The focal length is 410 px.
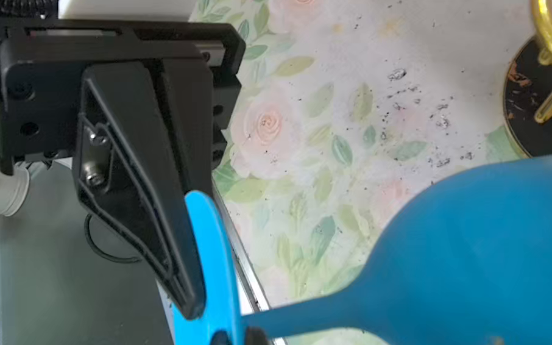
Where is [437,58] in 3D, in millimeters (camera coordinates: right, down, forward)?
(161, -109, 420)

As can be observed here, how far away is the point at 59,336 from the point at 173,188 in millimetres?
582

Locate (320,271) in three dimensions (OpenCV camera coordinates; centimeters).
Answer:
(4.1, 8.9, 42.6)

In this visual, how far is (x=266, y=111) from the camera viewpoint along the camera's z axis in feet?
1.689

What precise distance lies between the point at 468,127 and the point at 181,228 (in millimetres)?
338

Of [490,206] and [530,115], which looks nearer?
[490,206]

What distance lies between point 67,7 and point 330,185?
13.24 inches

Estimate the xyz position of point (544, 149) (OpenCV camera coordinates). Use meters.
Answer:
(0.205, -0.019, 0.337)

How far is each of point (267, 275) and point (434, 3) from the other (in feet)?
1.062

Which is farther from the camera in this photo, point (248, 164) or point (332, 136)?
point (248, 164)

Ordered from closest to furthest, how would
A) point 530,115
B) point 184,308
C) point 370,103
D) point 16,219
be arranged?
point 184,308 < point 530,115 < point 370,103 < point 16,219

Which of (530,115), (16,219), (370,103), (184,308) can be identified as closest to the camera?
(184,308)

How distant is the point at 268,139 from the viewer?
50.2cm

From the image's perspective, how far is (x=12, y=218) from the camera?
754 mm

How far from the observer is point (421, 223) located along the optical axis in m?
0.144

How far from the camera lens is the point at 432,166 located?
0.397 m

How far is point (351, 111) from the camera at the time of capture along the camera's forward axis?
45.4 cm

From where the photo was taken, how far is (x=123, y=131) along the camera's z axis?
12.6 cm

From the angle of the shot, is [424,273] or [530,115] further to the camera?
[530,115]

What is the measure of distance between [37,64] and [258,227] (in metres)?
0.369

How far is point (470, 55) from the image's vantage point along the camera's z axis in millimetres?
405

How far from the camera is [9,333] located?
657mm

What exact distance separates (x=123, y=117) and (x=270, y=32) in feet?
1.486
